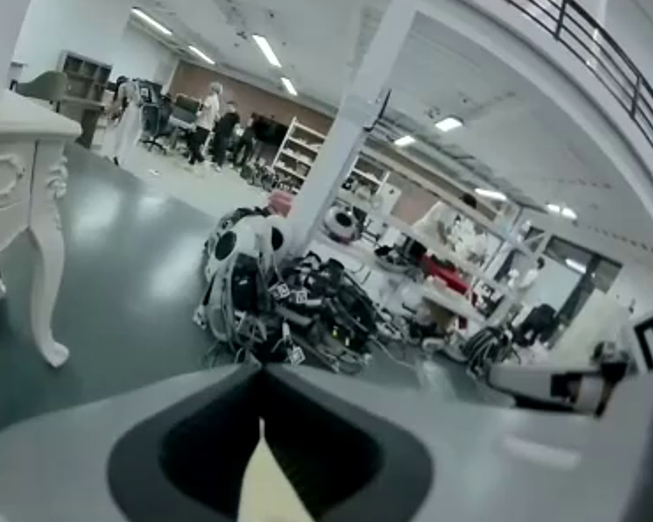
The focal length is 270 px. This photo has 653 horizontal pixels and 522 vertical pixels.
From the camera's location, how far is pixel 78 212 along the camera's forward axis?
118.8 cm

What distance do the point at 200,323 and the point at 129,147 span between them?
307.7 centimetres

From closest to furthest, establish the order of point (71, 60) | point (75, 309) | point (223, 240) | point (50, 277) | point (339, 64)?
point (50, 277)
point (75, 309)
point (223, 240)
point (71, 60)
point (339, 64)

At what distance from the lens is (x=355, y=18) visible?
215.3 centimetres

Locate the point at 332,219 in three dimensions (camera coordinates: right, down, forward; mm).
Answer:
(60, -362, 2355)

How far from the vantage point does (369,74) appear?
1.759 metres

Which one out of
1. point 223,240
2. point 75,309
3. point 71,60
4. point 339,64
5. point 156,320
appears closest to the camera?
point 75,309

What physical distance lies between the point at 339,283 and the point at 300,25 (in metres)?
3.349

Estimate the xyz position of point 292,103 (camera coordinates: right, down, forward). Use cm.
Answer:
(-69.1, -385.3, 584.4)

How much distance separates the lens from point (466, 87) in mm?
2647

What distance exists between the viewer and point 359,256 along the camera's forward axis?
227.6cm

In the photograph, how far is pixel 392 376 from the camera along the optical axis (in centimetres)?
161.5

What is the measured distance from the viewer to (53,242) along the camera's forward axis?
1.266ft

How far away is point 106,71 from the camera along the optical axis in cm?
230.1

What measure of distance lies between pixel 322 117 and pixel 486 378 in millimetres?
6087

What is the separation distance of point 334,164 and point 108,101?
11.293ft

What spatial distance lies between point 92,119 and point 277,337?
3.777 meters

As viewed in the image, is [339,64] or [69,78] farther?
[339,64]

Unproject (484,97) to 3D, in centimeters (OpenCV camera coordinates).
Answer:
(190.3, -177.4, 266.8)

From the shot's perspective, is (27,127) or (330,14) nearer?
(27,127)

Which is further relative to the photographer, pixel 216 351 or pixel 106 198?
pixel 106 198

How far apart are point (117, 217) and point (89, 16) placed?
3.024m

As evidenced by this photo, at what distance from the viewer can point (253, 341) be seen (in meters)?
1.082
